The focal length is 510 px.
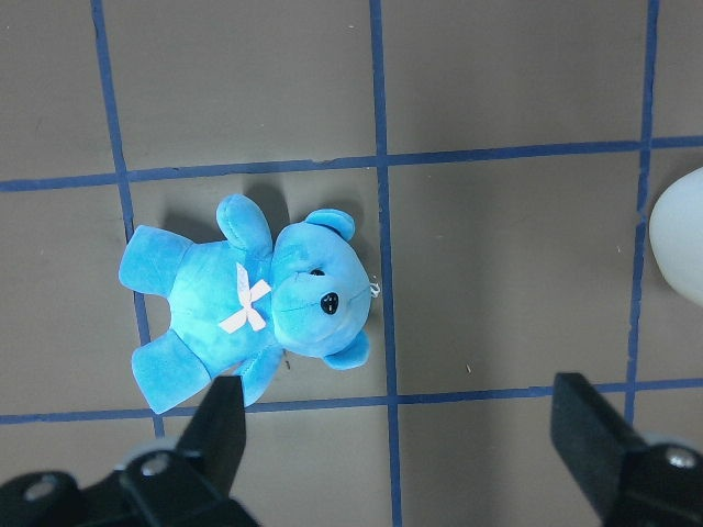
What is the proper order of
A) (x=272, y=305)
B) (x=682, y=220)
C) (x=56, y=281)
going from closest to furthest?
(x=272, y=305) → (x=682, y=220) → (x=56, y=281)

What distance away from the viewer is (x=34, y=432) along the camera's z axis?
0.499m

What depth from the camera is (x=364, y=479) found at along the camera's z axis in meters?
0.504

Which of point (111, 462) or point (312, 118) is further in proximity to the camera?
point (111, 462)

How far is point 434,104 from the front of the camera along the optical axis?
1.496 ft

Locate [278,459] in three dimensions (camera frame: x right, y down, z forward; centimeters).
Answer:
(-7.7, 19.5, 50.2)

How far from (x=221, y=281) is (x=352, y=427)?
0.198m

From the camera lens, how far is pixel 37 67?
45.1 centimetres

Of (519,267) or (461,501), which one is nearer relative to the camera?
(519,267)

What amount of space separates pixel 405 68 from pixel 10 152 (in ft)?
1.203

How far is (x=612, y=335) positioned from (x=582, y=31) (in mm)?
281

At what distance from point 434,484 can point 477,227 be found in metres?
0.258

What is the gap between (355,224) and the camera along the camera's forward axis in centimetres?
47.0

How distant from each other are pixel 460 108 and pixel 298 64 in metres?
0.150

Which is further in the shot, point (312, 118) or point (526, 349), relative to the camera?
point (526, 349)

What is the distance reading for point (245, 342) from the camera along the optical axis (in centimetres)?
42.0

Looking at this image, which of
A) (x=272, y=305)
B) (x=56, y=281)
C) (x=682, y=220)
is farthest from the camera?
(x=56, y=281)

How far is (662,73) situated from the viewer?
454 millimetres

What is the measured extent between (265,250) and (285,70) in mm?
163

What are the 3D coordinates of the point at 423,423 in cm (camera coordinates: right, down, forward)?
(6.6, 15.7, 49.7)

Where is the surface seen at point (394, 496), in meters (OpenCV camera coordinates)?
(0.038, 0.234, 0.507)

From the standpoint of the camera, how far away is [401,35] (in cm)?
44.8

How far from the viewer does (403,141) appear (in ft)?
1.510
